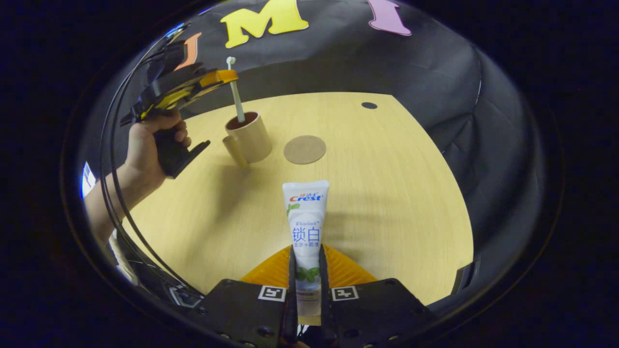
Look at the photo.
(1) Suppose a depth-based mist overlay is applied to the picture. Which of the cup or the toothpaste would be hidden less by the mist?
Solution: the toothpaste
(2) Suppose the gripper picks items starting from the bottom of the frame and working up. Which of the toothpaste or the cup does it pick first?
Solution: the toothpaste
